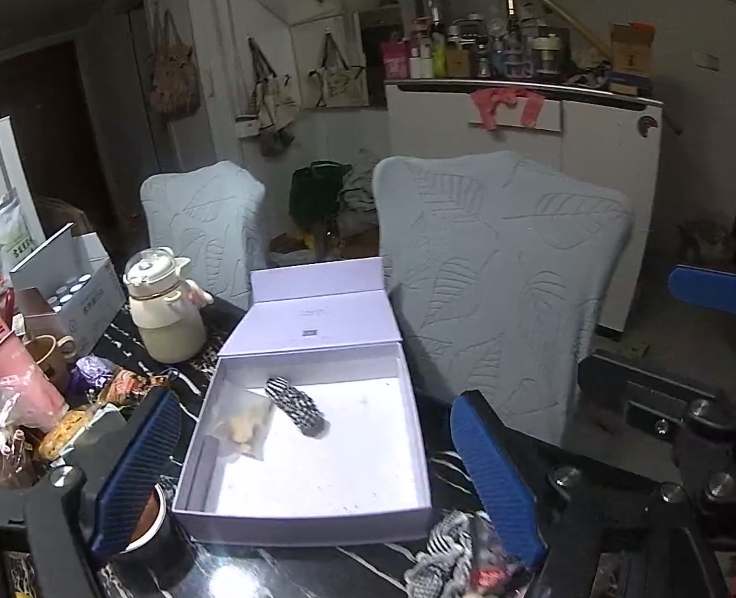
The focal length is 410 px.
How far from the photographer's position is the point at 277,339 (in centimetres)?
51.0

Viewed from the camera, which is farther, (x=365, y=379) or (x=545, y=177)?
(x=545, y=177)

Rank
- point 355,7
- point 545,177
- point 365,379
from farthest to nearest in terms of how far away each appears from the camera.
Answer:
point 355,7 > point 545,177 > point 365,379

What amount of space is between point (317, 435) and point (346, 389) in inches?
3.04

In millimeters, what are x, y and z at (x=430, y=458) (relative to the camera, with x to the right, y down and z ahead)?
(69, 167, 405)

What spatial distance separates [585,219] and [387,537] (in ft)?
1.643

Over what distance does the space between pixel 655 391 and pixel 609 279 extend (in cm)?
51.8

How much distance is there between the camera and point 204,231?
771 millimetres

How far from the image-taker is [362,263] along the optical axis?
0.680 meters

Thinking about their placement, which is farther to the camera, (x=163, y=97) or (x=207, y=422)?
(x=163, y=97)

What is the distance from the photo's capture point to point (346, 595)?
28.2 cm

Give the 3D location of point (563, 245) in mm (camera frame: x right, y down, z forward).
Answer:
(303, -77, 575)

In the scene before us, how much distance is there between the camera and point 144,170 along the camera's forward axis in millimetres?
2932

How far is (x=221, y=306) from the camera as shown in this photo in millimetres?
695

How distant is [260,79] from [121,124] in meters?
1.761

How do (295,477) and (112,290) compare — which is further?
(112,290)

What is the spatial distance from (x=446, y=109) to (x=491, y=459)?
1687 millimetres

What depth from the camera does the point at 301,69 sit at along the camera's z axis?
2.150 m

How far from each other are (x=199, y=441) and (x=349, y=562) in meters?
0.194

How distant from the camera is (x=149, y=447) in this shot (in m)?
0.085

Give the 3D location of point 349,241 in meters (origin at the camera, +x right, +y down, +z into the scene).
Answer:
(-0.103, -0.320, 2.252)

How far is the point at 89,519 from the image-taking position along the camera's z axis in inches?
2.24

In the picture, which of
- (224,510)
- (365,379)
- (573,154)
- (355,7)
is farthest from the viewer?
(355,7)
